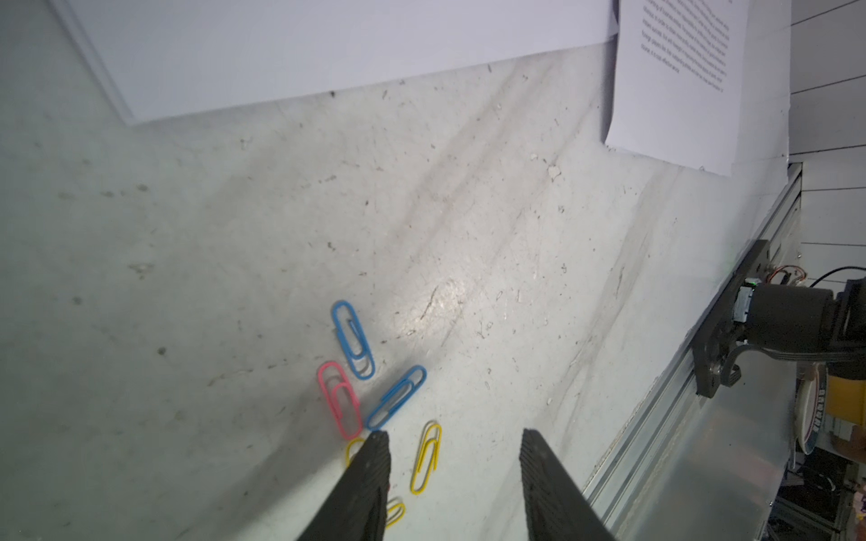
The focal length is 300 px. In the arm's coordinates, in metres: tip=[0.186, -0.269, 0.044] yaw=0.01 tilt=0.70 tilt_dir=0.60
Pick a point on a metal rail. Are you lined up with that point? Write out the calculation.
Metal rail: pixel (679, 388)
Where the gripper would land if it went straight down: (407, 403)
Error right in the picture ≈ 0.273 m
Error up in the picture ≈ -0.069 m, after correcting for the viewing angle (in raw pixels, the point is above the landing spot)
Picture right, in the arm's axes = (cos(yaw), sin(yaw)) = (cos(0.01), sin(0.01)) = (1.000, 0.010)
Picture up, in the arm's axes = (-sin(yaw), cos(yaw)) = (-0.010, 1.000)
Move = error right · picture right + error up · picture up = 0.273 · (1.000, 0.010) + (-0.069) · (-0.010, 1.000) = (0.274, -0.066) m
New position = tip + move = (0.186, -0.269) + (0.274, -0.066) = (0.460, -0.335) m
Length of the move = √(0.274² + (-0.066)²) = 0.282 m
Lined up (within 0.02 m)? 0.282 ≥ 0.02, so no
